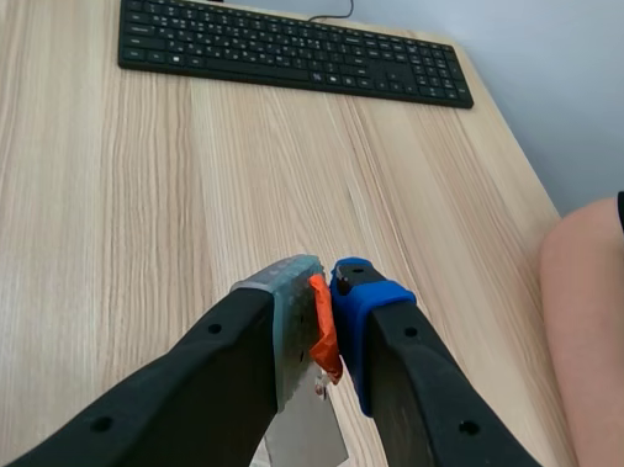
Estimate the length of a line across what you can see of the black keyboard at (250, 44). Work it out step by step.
Real size ≈ 41.3 cm
Edge pixels: (118, 29), (462, 69)
Apparent size = √((462 - 118)² + (69 - 29)²) = 346 px
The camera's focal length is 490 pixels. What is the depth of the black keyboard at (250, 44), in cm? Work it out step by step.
Distance = focal length × real size / apparent size = 490 × 41.3 / 346 = 58.5 cm
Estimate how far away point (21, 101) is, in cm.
42.1
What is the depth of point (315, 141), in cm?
50.6
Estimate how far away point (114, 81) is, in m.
0.468
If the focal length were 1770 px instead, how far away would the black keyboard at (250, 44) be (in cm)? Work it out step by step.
Distance = focal length × real size / apparent size = 1770 × 41.3 / 346 = 211.3 cm
